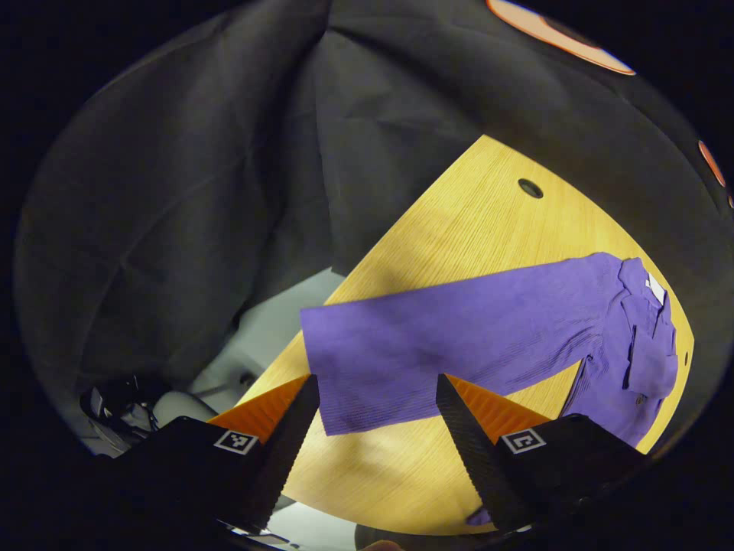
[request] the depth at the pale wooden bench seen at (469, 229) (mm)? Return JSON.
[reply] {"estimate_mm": 302}
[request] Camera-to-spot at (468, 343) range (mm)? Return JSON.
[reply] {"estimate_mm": 227}
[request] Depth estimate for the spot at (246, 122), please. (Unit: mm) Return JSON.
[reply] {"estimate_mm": 368}
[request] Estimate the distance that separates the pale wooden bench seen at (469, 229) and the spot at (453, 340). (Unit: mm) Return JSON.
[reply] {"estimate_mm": 169}
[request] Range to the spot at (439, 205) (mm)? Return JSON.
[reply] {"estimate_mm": 320}
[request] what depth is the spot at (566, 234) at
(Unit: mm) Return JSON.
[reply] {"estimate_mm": 320}
